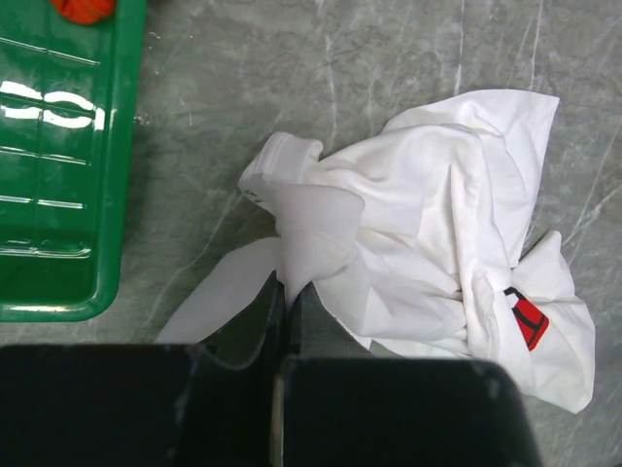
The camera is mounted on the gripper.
Say the depth of the point at [149, 159]. 241 millimeters.
What's the z-distance of the point at [95, 151] from the camera? 224 millimeters.
Camera-to-point at [367, 147] range? 278 millimeters.
distance camera the point at [267, 140] 271 millimeters.
